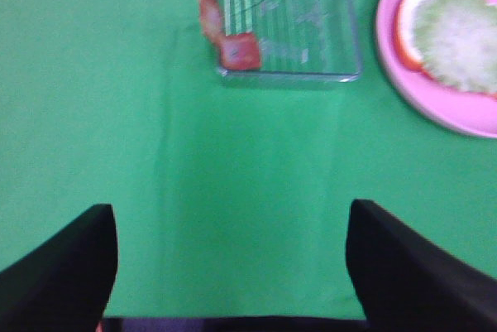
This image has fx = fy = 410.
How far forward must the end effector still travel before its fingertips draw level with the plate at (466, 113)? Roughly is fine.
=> approx. 29 centimetres
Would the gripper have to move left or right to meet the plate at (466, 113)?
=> right
